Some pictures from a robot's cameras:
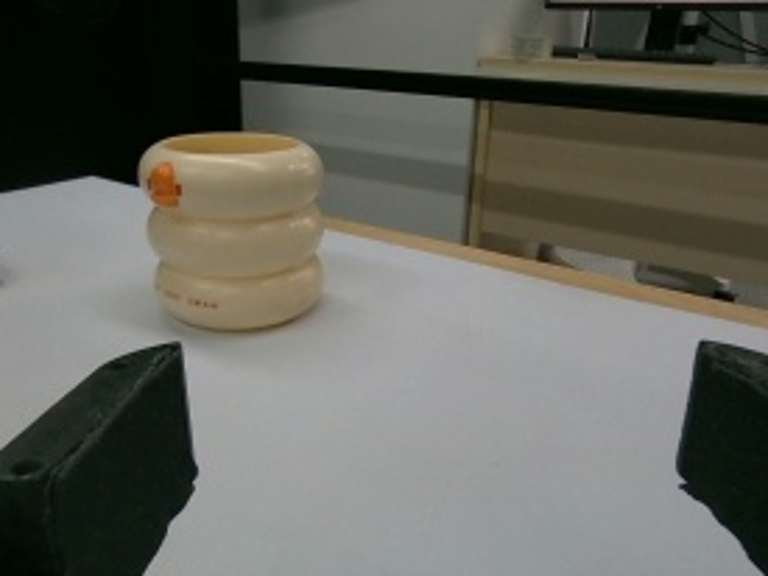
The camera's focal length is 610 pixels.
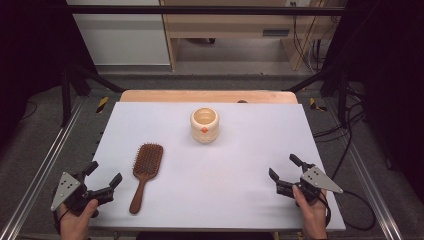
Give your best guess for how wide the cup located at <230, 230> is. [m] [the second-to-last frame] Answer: 0.096 m.
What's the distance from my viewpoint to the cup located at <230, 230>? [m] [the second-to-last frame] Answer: 0.323 m.
